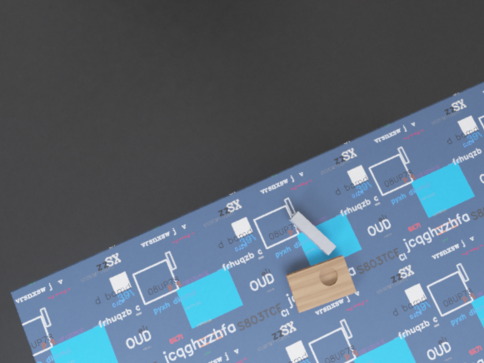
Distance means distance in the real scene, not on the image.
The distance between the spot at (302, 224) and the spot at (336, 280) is 3.3 inches.
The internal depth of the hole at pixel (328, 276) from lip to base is 0.2 inches.
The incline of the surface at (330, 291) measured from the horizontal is 0°.
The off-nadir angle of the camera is 6°.
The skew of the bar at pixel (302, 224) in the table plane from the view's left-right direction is 43°.
